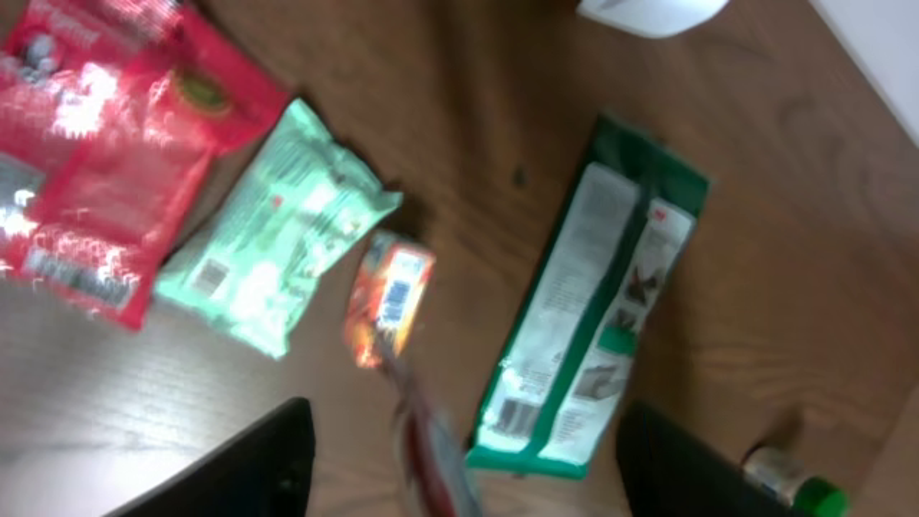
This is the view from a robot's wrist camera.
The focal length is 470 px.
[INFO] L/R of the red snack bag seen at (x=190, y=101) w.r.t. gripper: Left
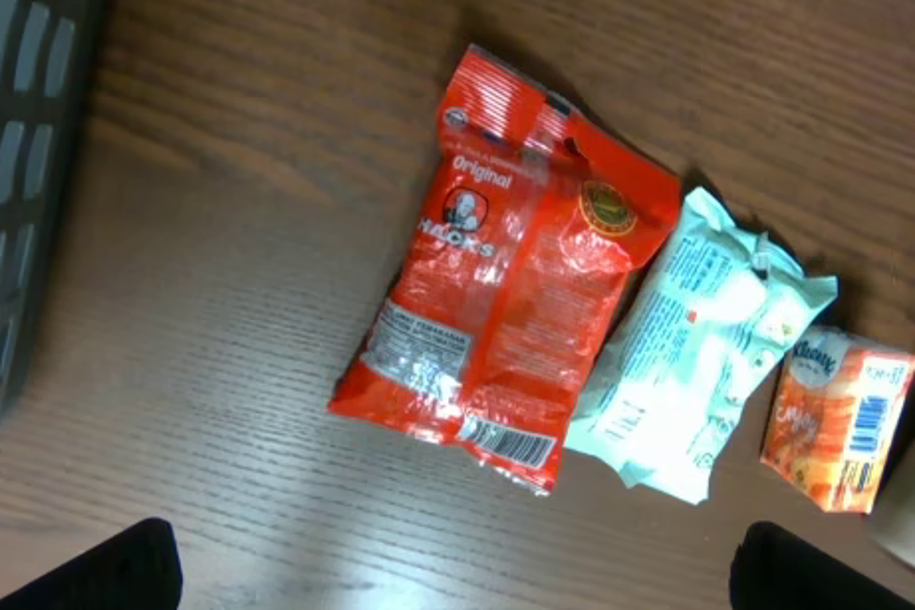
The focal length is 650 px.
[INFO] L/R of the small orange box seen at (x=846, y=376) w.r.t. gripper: Right
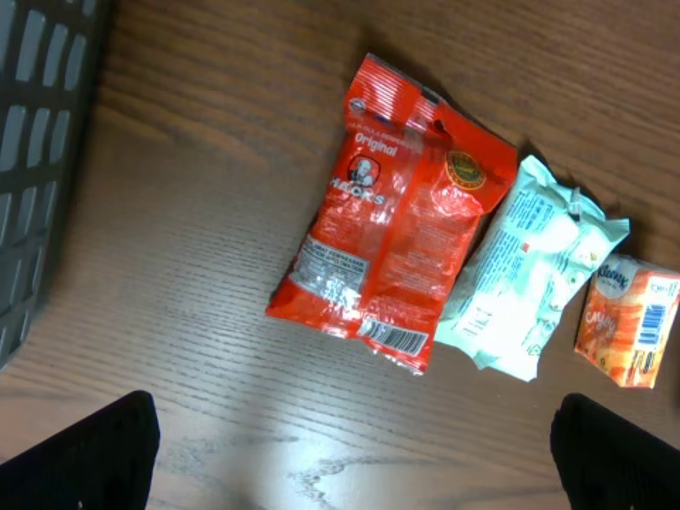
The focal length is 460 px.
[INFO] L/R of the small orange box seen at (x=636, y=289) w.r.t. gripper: Right
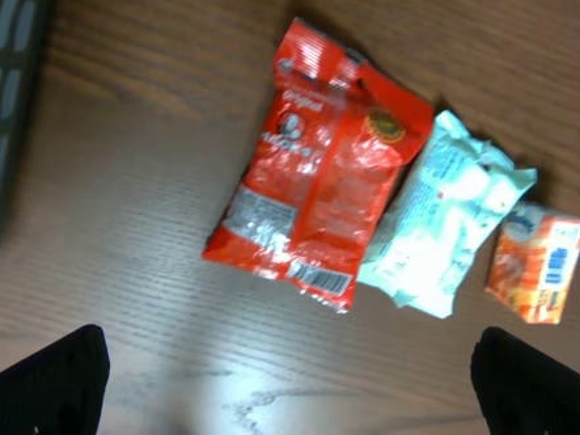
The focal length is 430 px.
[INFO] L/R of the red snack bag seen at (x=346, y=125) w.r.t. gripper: Right
